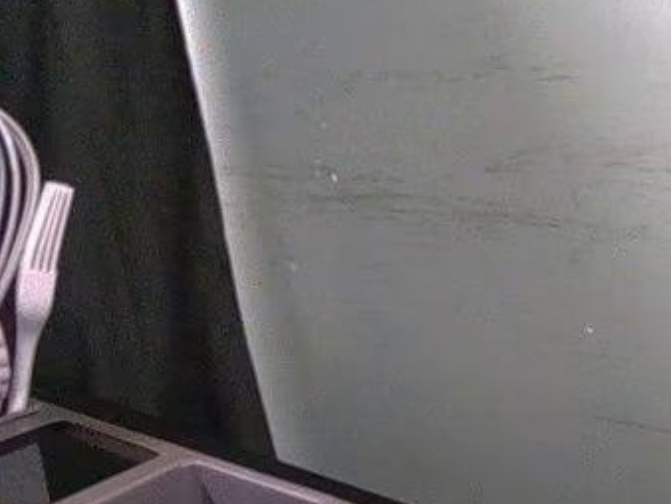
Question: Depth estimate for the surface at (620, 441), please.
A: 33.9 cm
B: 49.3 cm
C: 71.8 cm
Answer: C

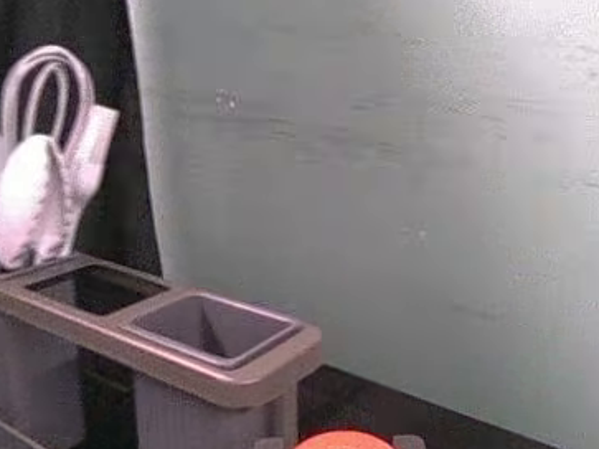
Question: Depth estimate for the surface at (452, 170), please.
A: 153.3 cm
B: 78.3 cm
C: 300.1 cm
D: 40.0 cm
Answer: B

